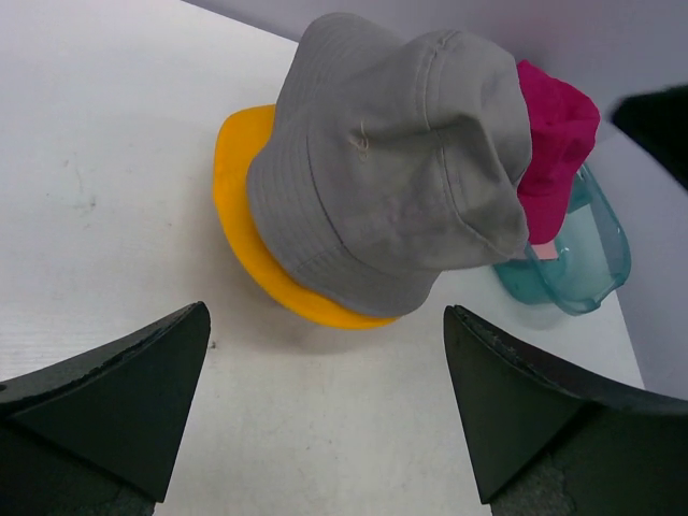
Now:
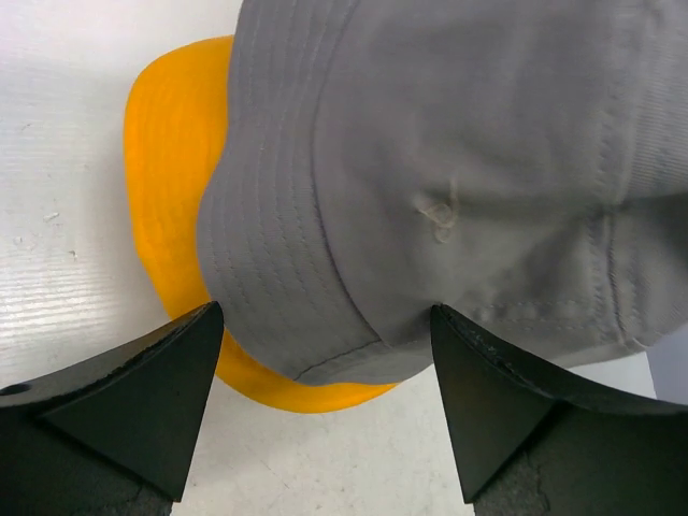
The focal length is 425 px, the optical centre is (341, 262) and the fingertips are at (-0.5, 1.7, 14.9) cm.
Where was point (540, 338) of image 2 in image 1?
[421, 224]
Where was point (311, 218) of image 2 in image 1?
[305, 160]
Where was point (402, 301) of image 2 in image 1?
[349, 205]
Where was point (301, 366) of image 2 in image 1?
[297, 262]
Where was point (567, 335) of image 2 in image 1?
[433, 219]
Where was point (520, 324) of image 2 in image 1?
[411, 218]
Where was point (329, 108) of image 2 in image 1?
[320, 109]
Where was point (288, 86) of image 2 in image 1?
[304, 106]
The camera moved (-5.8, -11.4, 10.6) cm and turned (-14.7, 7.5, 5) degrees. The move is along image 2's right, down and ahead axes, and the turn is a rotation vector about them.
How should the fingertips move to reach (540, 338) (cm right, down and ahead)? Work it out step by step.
Same point in image 1: (421, 224)
Lens distortion: small
With the camera's turn undone = (421, 224) rotated by (14.7, -7.5, -5) degrees = (359, 106)
Disparity in y = 106 − 338 = -232 px
Pixels from centre = 106 − 262 = -156 px
Depth = (focal length × move down − pixels from centre × move ahead) / disparity = (425 × (-11.4) − (-156) × 10.6) / (-232) = (-4845 − (-1653.6)) / (-232) = -3191.4 / (-232) = 13.8 cm
Right of the camera = (x − centre x) × depth / focal length = (540 − 341) × 13.8 / 425 = 6.5 cm
Down from the camera = (y − centre y) × depth / focal length = (338 − 262) × 13.8 / 425 = 2.5 cm
Offset = (right, down, depth) − fingertips = (6.5, 2.5, 13.8) − (-0.5, 1.7, 14.9) = (7.0, 0.8, -1.1) cm
Between the fingers? no
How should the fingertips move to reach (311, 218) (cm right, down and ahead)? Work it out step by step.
Same point in image 1: (305, 160)
Lens distortion: small
With the camera's turn undone = (305, 160) rotated by (14.7, -7.5, -5) degrees = (226, 37)
Disparity in y = 37 − 218 = -181 px
Pixels from centre = 37 − 262 = -225 px
Depth = (focal length × move down − pixels from centre × move ahead) / disparity = (425 × (-11.4) − (-225) × 10.6) / (-181) = (-4845 − (-2385)) / (-181) = -2460 / (-181) = 13.6 cm
Right of the camera = (x − centre x) × depth / focal length = (311 − 341) × 13.6 / 425 = -1.0 cm
Down from the camera = (y − centre y) × depth / focal length = (218 − 262) × 13.6 / 425 = -1.4 cm
Offset = (right, down, depth) − fingertips = (-1.0, -1.4, 13.6) − (-0.5, 1.7, 14.9) = (-0.5, -3.1, -1.3) cm
Between the fingers? no
